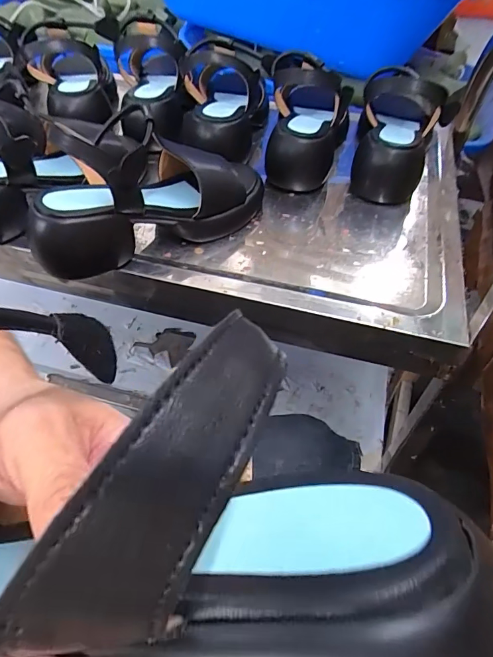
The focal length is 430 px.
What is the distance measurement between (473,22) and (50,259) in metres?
1.685

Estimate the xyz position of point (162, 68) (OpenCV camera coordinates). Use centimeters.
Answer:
(-12.9, -40.1, 66.1)

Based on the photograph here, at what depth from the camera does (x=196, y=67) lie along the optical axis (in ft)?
1.865

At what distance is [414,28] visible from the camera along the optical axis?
754 mm

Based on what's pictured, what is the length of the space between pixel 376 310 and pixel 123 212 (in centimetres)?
24.4

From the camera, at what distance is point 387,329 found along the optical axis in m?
0.375

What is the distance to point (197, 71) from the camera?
0.580 m

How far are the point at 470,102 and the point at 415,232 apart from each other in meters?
0.271

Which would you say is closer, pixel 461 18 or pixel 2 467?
pixel 2 467

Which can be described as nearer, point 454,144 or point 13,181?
point 13,181

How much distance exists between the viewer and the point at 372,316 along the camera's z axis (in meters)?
0.381

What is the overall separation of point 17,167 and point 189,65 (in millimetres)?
267

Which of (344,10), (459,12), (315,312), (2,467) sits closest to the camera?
(2,467)

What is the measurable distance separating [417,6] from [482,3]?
955mm

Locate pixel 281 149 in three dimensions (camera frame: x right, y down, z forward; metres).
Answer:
(0.041, -0.211, 0.504)

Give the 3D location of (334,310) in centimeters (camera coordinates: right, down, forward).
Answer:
(8.0, -1.6, 38.5)

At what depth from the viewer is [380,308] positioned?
0.390 meters

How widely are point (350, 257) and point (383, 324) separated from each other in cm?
9.4

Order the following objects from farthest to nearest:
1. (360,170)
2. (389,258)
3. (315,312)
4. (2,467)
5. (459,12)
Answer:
1. (459,12)
2. (360,170)
3. (389,258)
4. (315,312)
5. (2,467)

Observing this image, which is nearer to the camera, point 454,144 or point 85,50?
point 85,50

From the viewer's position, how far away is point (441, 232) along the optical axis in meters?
0.464

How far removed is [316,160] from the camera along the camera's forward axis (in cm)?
50.2

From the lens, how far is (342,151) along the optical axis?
598 mm
